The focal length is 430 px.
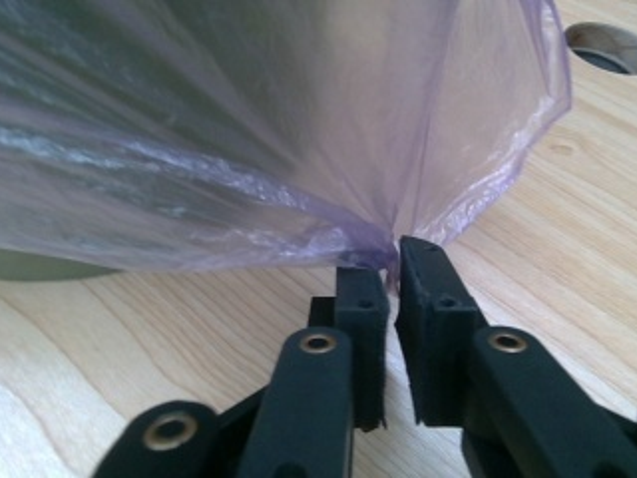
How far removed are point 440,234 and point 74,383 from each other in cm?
11.0

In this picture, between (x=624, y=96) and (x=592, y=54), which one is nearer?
(x=624, y=96)

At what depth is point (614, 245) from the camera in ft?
0.474

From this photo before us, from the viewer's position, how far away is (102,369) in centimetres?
11.7

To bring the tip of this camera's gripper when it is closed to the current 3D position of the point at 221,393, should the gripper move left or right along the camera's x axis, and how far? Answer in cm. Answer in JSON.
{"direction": "left", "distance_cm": 4.2}

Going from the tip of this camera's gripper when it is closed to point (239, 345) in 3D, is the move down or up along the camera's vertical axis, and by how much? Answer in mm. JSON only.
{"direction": "down", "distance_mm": 23}

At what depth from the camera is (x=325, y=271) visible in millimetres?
121

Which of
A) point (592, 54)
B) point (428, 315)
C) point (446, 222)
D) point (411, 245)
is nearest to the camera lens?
point (428, 315)

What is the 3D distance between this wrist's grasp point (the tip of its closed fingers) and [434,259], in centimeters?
2.4

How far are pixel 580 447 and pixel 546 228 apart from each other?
0.118 metres

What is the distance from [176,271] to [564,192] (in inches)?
5.51

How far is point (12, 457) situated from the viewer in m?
0.105

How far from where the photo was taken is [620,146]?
17.5 centimetres

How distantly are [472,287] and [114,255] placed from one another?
0.349 ft

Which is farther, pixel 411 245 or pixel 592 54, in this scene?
pixel 592 54

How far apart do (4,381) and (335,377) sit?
100mm

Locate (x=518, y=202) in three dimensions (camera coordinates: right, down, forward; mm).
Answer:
(74, -14, 155)

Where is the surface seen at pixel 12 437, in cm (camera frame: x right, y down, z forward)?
(-7.2, 4.7, 10.8)

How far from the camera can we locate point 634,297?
0.132 m

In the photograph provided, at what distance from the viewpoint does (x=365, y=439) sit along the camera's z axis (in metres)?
0.108

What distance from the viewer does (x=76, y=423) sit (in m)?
0.110

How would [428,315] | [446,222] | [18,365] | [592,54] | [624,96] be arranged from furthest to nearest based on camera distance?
[592,54], [624,96], [446,222], [18,365], [428,315]

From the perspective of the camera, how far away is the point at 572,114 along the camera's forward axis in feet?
0.609

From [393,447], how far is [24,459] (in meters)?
0.087

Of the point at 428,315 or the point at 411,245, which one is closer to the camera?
the point at 428,315

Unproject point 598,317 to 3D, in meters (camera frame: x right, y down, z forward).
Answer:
(0.087, 0.025, 0.128)

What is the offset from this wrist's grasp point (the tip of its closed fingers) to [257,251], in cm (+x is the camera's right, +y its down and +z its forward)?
(-3.3, -0.3, 0.4)
